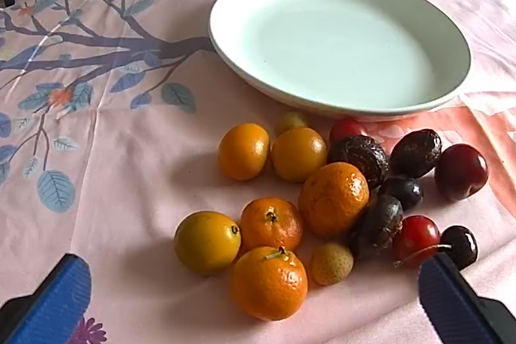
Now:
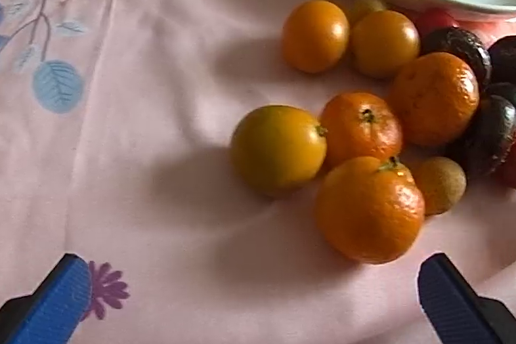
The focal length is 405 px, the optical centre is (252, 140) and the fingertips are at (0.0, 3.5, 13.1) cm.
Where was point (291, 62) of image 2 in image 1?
[226, 173]
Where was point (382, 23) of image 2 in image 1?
[295, 139]
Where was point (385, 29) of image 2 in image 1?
[296, 145]
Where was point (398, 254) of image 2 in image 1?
[287, 314]
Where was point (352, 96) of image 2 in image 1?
[262, 202]
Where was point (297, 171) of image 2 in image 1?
[216, 258]
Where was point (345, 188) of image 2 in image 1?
[245, 270]
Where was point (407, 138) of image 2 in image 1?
[307, 230]
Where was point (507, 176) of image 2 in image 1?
[397, 253]
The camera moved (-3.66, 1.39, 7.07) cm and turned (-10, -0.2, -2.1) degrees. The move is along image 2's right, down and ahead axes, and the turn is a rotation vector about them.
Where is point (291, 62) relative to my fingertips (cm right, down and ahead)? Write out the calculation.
In image 1: (226, 173)
Lens distortion: small
With the camera's turn undone = (226, 173) rotated by (10, 0.2, 2.1) degrees = (227, 101)
Parallax in x = 227 − 291 = -64 px
Pixels from centre = 227 − 252 = -25 px
Depth = (focal length × move right − pixels from centre × move ahead) / parallax = (405 × (-3.66) − (-25) × 7.07) / (-64) = (-1482.3 − (-176.75)) / (-64) = -1305.55 / (-64) = 20.4 cm
Right of the camera = (x − centre x) × depth / focal length = (291 − 252) × 20.4 / 405 = 2.0 cm
Down from the camera = (y − centre y) × depth / focal length = (62 − 140) × 20.4 / 405 = -3.9 cm
From the fingertips = (right, down, depth) − fingertips = (2.0, -3.9, 20.4) − (0.0, 3.5, 13.1) = (2.0, -7.4, 7.3) cm
Between the fingers? no
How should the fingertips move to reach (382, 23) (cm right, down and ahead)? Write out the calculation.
In image 1: (295, 139)
Lens distortion: too large to triangulate
Depth ≈ 18.9 cm
Right of the camera ≈ 6.5 cm
Down from the camera ≈ -5.9 cm
From the fingertips = (right, down, depth) − fingertips = (6.5, -5.9, 18.9) − (0.0, 3.5, 13.1) = (6.5, -9.4, 5.8) cm
Between the fingers? no
